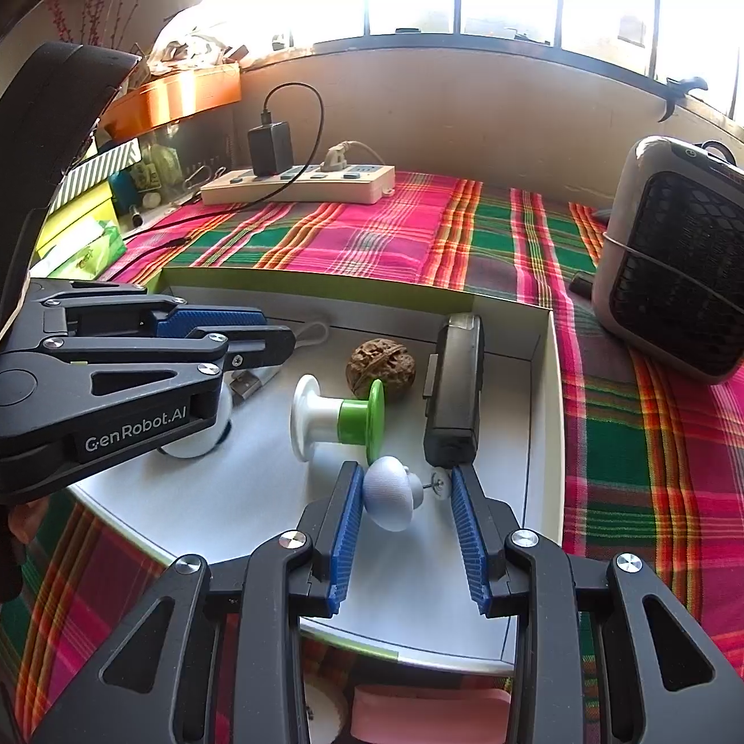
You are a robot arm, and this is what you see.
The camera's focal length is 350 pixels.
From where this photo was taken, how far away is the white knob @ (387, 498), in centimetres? Around 10.5cm.
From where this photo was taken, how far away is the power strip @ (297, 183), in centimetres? Around 33.2cm.
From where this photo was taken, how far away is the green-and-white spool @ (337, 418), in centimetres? Around 12.5cm.
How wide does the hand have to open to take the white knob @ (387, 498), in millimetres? 19mm or so.
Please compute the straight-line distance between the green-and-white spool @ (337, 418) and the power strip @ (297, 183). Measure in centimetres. Straight line: 32.5cm.
